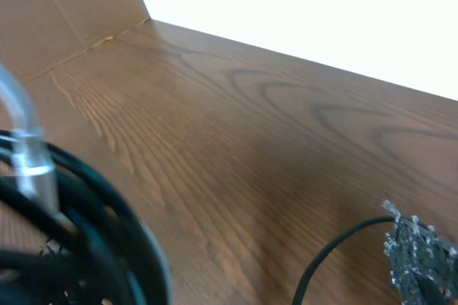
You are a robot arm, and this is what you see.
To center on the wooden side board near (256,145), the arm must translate right.
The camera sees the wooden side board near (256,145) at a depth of 0.38 meters.
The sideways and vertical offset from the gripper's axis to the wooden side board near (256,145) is 0.02 meters to the right and 0.08 meters down.
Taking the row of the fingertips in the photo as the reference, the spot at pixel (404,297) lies below it.
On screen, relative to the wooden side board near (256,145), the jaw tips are lower.
